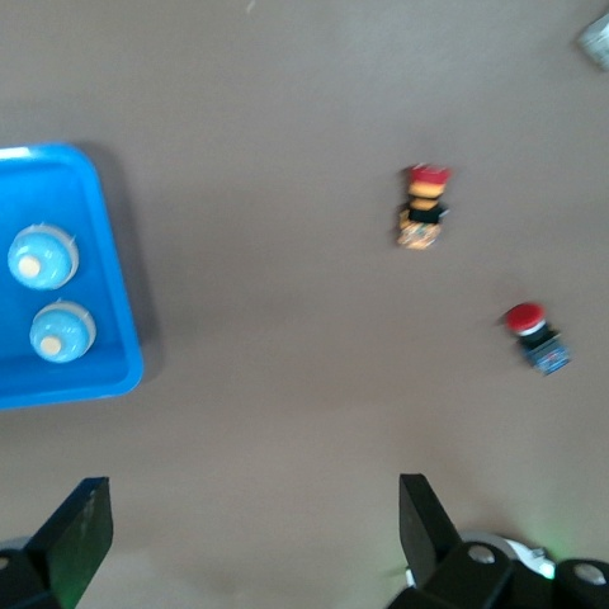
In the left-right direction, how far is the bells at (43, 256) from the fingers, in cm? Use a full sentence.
In the left-right direction, the bells at (43, 256) is displaced from the claw by 21.8 cm to the left.
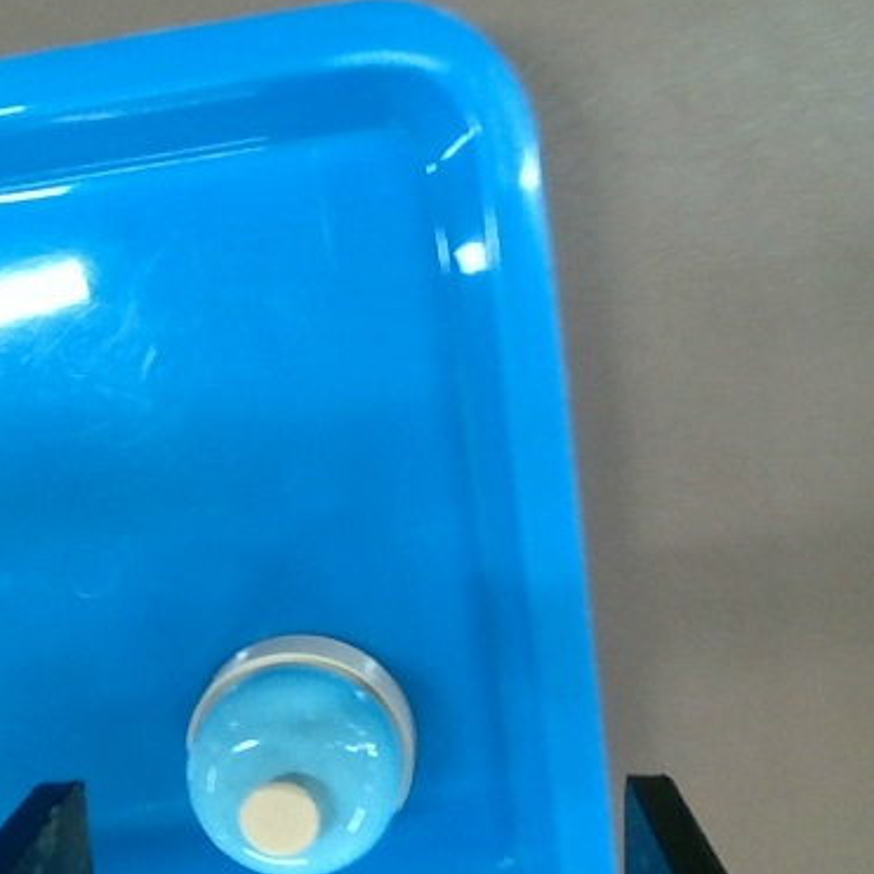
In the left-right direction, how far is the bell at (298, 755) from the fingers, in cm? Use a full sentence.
In the left-right direction, the bell at (298, 755) is displaced from the claw by 1.8 cm to the left.
